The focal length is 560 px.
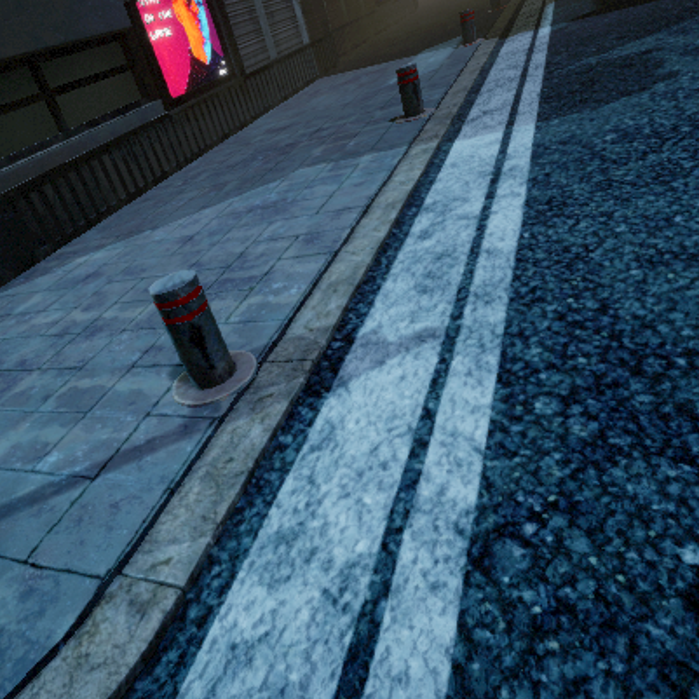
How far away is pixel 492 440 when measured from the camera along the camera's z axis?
204 cm

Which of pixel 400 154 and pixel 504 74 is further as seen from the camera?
pixel 504 74

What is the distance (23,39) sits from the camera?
5685mm

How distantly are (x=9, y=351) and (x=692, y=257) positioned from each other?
4.15 m

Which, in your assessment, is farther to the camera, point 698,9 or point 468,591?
point 698,9

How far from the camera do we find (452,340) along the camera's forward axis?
2613 mm

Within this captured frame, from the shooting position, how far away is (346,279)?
3.39 meters

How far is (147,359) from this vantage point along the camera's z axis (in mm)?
3098

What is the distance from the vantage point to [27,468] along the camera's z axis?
2.47 m

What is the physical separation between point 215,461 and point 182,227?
3.68 m

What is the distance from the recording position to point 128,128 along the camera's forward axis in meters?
7.19

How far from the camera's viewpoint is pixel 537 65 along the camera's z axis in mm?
7273

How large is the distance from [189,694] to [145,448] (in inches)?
43.5

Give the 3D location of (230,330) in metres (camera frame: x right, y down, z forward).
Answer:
(-0.70, -0.11, 3.15)

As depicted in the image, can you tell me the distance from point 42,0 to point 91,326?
481 centimetres

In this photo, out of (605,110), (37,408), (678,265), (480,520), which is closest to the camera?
(480,520)

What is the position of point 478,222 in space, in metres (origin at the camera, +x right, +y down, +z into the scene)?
(0.78, -0.81, 3.66)

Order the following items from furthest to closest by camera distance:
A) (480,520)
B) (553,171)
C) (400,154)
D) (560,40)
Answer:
(560,40)
(400,154)
(553,171)
(480,520)

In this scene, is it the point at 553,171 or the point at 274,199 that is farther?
the point at 274,199

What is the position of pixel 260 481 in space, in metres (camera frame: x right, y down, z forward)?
(-0.36, 0.51, 2.15)

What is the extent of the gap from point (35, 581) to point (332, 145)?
5.74m

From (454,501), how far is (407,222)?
261cm

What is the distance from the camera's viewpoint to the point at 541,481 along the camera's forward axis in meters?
1.85
